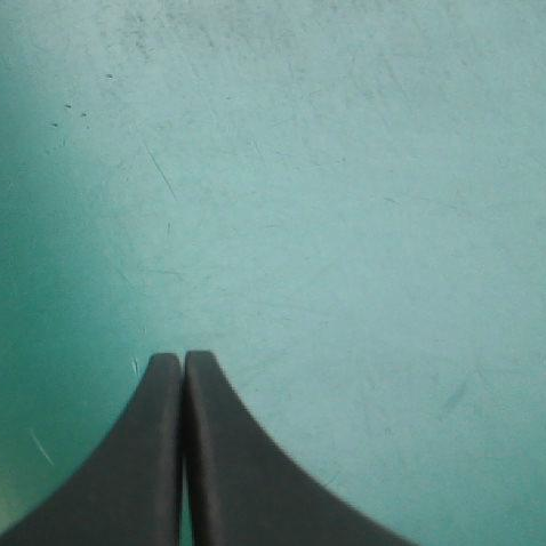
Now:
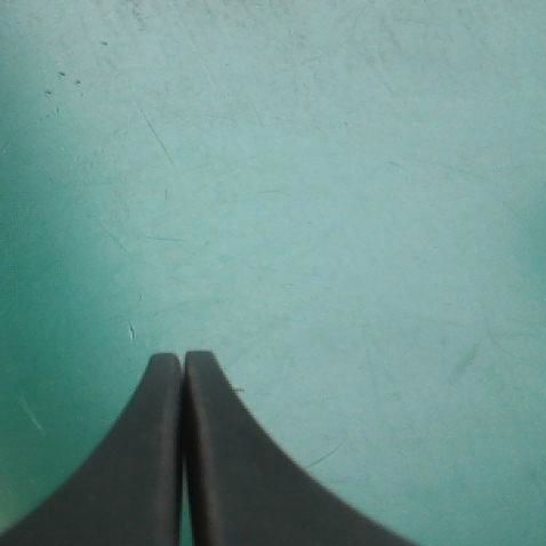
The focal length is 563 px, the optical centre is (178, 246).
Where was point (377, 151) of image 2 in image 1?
[374, 187]
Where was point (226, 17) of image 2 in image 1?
[228, 50]
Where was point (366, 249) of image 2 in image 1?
[361, 285]
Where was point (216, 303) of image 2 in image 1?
[216, 337]
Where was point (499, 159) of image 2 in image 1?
[492, 196]
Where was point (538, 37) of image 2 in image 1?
[534, 73]
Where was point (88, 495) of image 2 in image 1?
on the gripper
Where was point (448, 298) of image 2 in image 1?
[439, 335]
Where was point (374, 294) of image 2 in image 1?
[368, 329]
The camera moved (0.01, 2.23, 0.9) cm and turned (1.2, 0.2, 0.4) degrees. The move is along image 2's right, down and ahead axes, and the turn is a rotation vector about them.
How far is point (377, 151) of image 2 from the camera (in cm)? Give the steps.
In image 1: (374, 187)
Lens distortion: small
With the camera's turn undone = (374, 187) rotated by (-1.2, -0.2, -0.4) degrees = (371, 198)
Shift in y = 198 - 151 = 47 px
Pixels from centre = 198 - 246 = -48 px
Depth = (focal length * move down - pixels from centre * move ahead) / shift = (563 * 2.23 - (-48) * 0.9) / 47 = (1255.49 - (-43.2)) / 47 = 1298.69 / 47 = 27.6 cm
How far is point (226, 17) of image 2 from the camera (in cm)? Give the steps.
In image 1: (228, 50)
Lens distortion: small
With the camera's turn undone = (228, 50) rotated by (-1.2, -0.2, -0.4) degrees = (224, 63)
Shift in y = 63 - 17 = 46 px
Pixels from centre = 63 - 246 = -183 px
Depth = (focal length * move down - pixels from centre * move ahead) / shift = (563 * 2.23 - (-183) * 0.9) / 46 = (1255.49 - (-164.7)) / 46 = 1420.19 / 46 = 30.9 cm
